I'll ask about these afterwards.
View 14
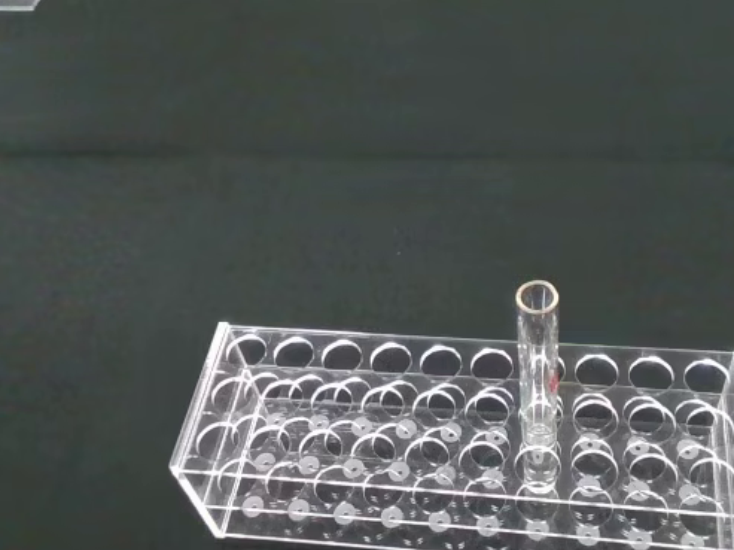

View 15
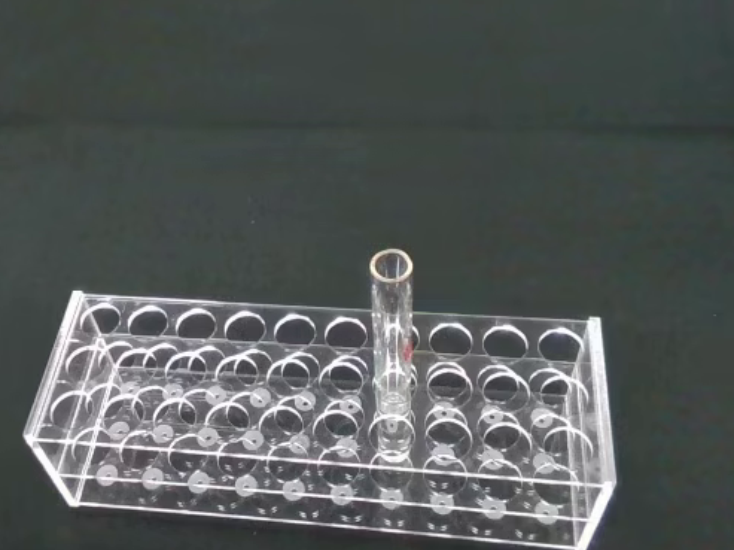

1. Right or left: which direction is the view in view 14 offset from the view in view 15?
left
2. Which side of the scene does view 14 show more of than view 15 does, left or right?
left
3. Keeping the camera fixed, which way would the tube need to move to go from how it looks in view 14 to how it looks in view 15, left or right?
left
